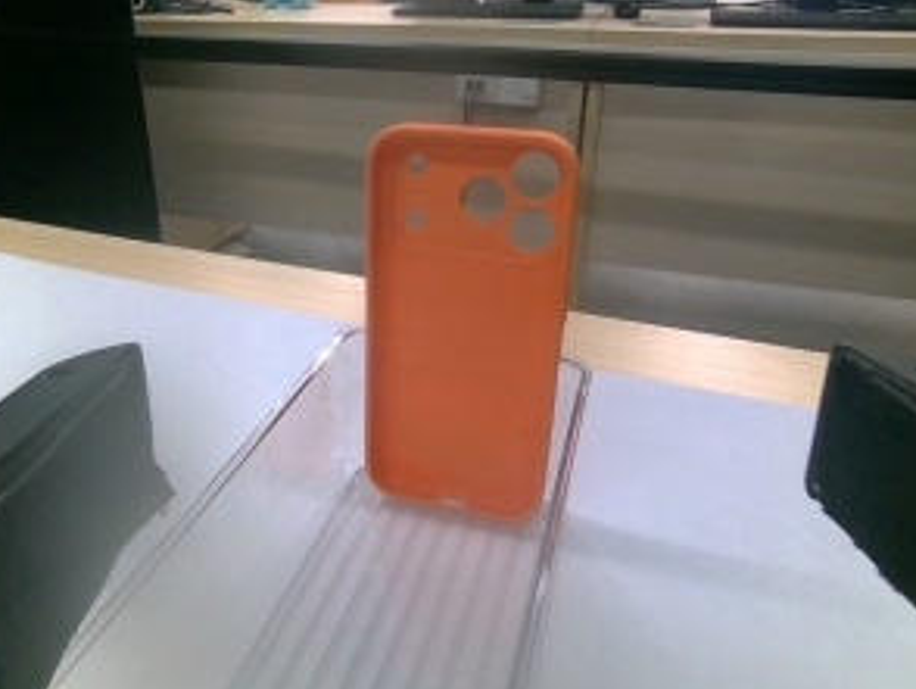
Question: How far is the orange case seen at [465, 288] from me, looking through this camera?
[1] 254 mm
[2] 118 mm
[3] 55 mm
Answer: 1

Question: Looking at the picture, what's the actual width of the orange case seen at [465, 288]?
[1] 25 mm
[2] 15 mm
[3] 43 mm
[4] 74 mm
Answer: 4

